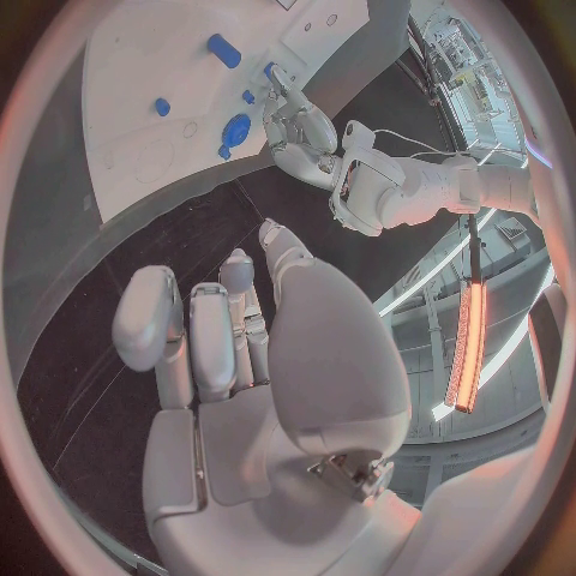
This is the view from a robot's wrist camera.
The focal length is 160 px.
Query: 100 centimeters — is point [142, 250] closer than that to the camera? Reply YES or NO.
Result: YES
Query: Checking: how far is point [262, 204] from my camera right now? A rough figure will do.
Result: About 104 centimeters
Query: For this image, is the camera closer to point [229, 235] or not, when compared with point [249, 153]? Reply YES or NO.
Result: NO
